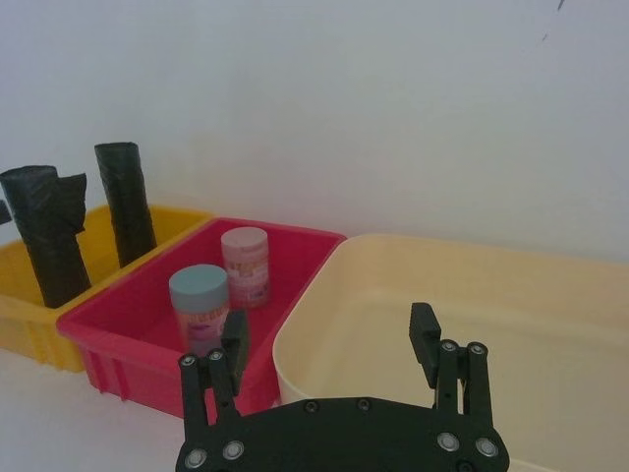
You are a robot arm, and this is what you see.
- How much distance separates the camera from the point at <469, 186>, in centimeters? No need to be exact. Number only.
= 43
- What's the depth of the point at <370, 278> in this frame, in centimeters? No need to be exact. Number only.
= 45
- Which is farther from the spot the photo was taken from, the point at <547, 119> or the point at <105, 50>?
= point at <105, 50>
- Is the point at <528, 189> or is the point at <273, 421> the farther one from the camera?
= point at <528, 189>
- How far does the point at <114, 410> lie from the point of view of this shot, in centimeters? No need to be exact. Number only.
= 31
- Could you work out the distance between the point at <273, 421> and the point at <547, 119>, in centimeters? No need to be exact. Number only.
= 40
